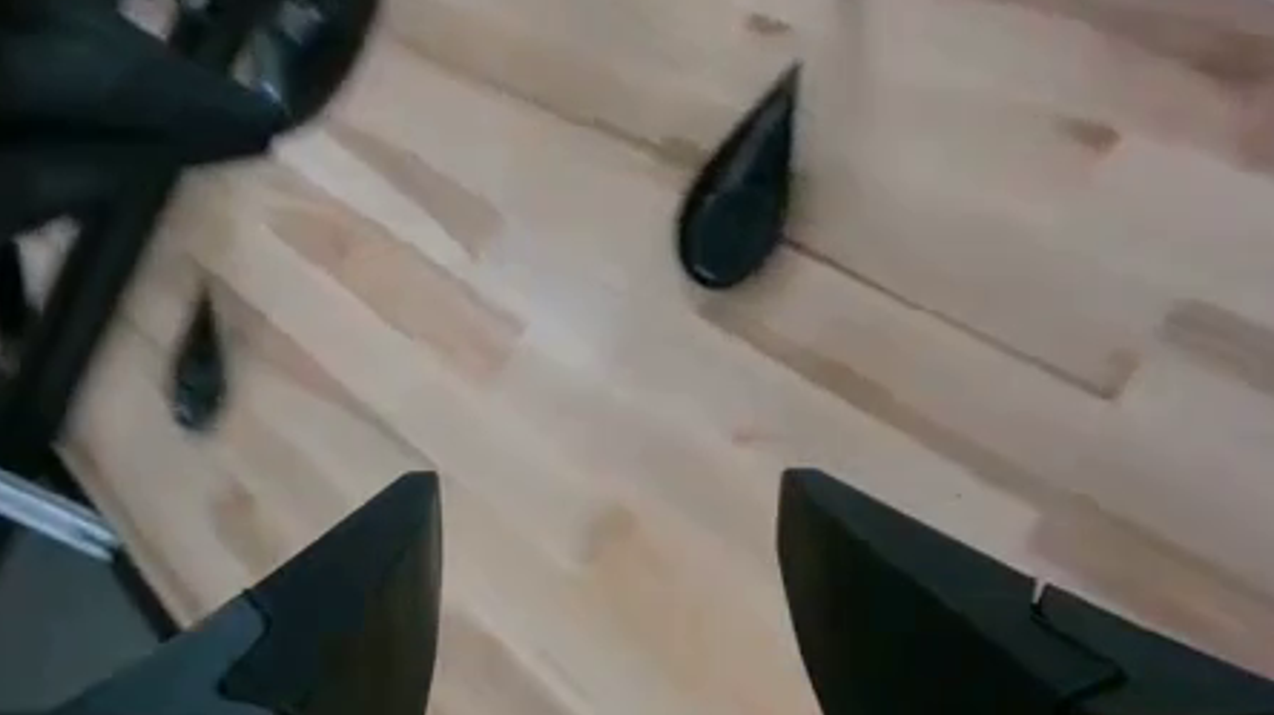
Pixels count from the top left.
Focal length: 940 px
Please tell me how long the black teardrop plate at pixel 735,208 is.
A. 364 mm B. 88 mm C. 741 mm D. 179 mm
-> B
